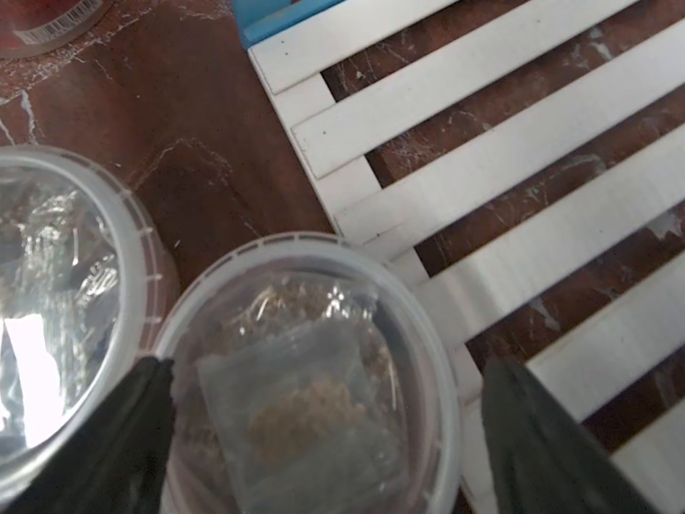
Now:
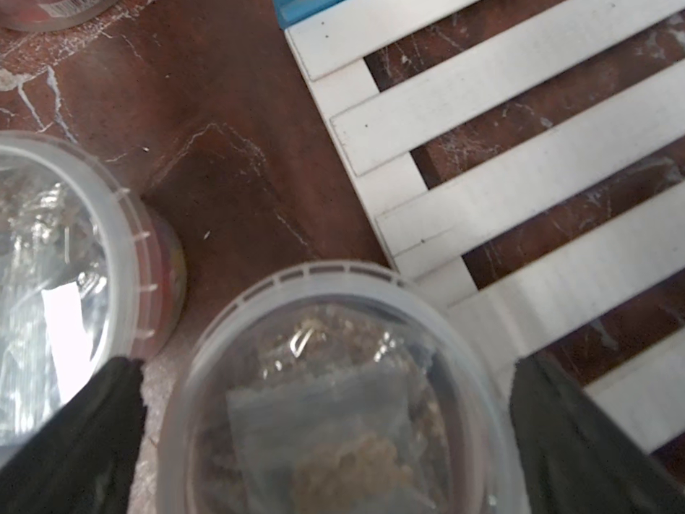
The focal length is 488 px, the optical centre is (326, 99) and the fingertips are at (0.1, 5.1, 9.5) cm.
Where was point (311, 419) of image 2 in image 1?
[273, 374]
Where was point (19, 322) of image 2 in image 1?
[33, 319]
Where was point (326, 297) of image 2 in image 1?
[279, 262]
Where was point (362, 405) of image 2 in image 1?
[318, 355]
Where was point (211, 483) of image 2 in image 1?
[190, 448]
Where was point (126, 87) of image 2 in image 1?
[98, 107]
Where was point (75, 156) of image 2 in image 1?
[79, 163]
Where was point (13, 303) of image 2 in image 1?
[26, 302]
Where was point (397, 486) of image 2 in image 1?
[352, 422]
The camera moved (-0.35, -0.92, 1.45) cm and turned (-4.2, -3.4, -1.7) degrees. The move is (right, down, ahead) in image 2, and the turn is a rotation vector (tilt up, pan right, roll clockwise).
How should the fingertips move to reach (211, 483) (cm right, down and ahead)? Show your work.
Match in image 1: (190, 448)
Lens distortion: small
Corrected for the turn = (190, 448) rotated by (4.2, 3.4, 1.7) degrees = (217, 389)
Disparity in y = 389 − 483 = -94 px
Pixels from centre = 389 − 99 = 290 px
Depth = (focal length × move down − pixels from centre × move ahead) / disparity = (488 × (-0.92) − 290 × 1.45) / (-94) = (-448.96 − 420.5) / (-94) = -869.46 / (-94) = 9.2 cm
Right of the camera ≈ -2.2 cm
Down from the camera ≈ 6.8 cm
From the fingertips = (right, down, depth) − fingertips = (-2.2, 6.8, 9.2) − (0.1, 5.1, 9.5) = (-2.3, 1.7, -0.3) cm
Is that point where the fingertips would close? maybe
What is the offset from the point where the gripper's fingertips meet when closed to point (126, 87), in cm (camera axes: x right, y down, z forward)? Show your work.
Match in image 1: (98, 107)
Lens distortion: small
Corrected for the turn = (98, 107) rotated by (4.2, 3.4, 1.7) degrees = (132, 65)
Disparity in y = 65 − 87 = -22 px
Pixels from centre = 65 − 99 = -34 px
Depth = (focal length × move down − pixels from centre × move ahead) / disparity = (488 × (-0.92) − (-34) × 1.45) / (-22) = (-448.96 − (-49.3)) / (-22) = -399.66 / (-22) = 18.2 cm
Right of the camera = (x − centre x) × depth / focal length = (126 − 326) × 18.2 / 488 = -7.5 cm
Down from the camera = (y − centre y) × depth / focal length = (87 − 99) × 18.2 / 488 = -0.4 cm
From the fingertips = (right, down, depth) − fingertips = (-7.5, -0.4, 18.2) − (0.1, 5.1, 9.5) = (-7.6, -5.5, 8.7) cm
Is that point where the fingertips would close? no
